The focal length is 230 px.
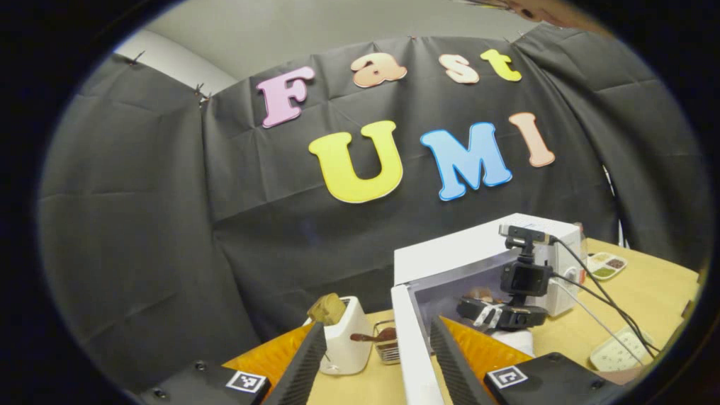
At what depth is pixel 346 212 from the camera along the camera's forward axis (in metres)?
0.82

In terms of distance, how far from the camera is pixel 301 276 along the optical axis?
0.79 metres

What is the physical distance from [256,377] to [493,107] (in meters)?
1.21

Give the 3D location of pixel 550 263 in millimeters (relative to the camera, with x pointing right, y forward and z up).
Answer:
(419, 348, -139)

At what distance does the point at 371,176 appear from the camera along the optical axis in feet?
2.81

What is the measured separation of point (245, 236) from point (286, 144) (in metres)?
0.46

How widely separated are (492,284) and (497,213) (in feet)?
1.76

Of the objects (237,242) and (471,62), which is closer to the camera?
(237,242)

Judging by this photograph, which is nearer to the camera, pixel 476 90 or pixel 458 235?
pixel 458 235

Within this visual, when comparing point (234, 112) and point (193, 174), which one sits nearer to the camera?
point (193, 174)

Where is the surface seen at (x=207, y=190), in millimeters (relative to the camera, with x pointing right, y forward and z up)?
(-644, 805, 72)

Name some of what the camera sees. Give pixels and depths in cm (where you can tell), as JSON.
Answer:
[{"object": "table", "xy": [650, 289]}, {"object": "small rack", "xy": [384, 348], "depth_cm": 44.5}, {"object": "white microwave", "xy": [458, 260], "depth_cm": 41.5}, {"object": "white toaster", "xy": [344, 335], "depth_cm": 42.4}]

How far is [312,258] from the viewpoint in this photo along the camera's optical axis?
0.79 metres

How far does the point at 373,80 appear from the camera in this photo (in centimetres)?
93.2

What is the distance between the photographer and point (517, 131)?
0.83 metres

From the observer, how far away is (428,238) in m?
0.81

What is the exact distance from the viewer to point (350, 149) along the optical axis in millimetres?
877

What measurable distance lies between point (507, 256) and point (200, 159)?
114.1cm
